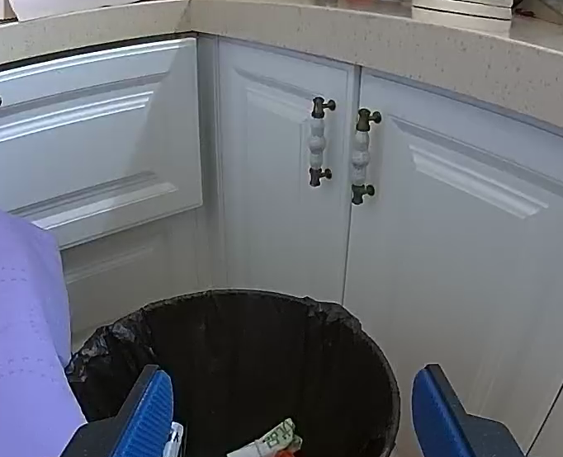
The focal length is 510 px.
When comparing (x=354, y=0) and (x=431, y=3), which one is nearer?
(x=431, y=3)

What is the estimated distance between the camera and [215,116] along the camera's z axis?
34.17 inches

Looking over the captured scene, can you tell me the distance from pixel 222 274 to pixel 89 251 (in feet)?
0.91

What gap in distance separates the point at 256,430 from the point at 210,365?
0.08m

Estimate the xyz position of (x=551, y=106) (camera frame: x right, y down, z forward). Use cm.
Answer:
(21.3, -10.0, 35.7)

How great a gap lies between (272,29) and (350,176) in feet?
0.72

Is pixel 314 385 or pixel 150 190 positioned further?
pixel 150 190

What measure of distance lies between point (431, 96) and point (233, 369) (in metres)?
0.34

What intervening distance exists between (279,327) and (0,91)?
517 millimetres

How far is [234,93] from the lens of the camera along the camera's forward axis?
0.80m

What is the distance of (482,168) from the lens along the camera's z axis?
0.47 metres

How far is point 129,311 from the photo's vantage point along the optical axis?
0.99m

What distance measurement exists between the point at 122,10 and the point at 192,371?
56.2 centimetres

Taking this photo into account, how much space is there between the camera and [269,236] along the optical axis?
831 millimetres

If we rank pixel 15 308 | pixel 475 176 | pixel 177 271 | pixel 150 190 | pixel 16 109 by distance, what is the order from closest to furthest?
pixel 15 308
pixel 475 176
pixel 16 109
pixel 150 190
pixel 177 271

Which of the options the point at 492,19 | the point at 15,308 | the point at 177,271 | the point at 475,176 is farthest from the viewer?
the point at 177,271

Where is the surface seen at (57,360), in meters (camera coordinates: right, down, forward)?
(-0.145, 0.084, 0.298)

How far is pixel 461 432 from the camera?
0.09 metres

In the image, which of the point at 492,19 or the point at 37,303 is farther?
the point at 492,19

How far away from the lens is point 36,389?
26.1 centimetres

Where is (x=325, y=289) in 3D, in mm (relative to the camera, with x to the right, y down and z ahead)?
(65, 89, 745)

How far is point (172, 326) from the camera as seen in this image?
0.47m

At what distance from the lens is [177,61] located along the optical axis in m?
0.78
